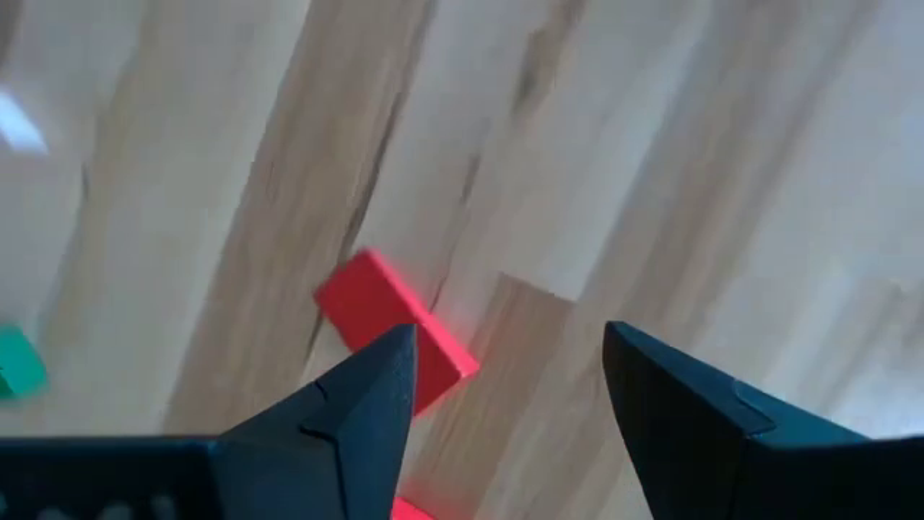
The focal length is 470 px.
**Question:** Would the centre of the photo get closer to the green block at [20, 361] if the green block at [20, 361] were nudged slightly rightward?
**Answer:** yes

**Question:** Going left to right through the image, is the red block at [367, 302] the first of the green block at [20, 361] and the red block at [367, 302] you would count?
**Answer:** no

**Question:** If the gripper sweeps from the far left of the camera view to the far right, does it pass the red block at [367, 302] before or after passing its current position?
**Answer:** before

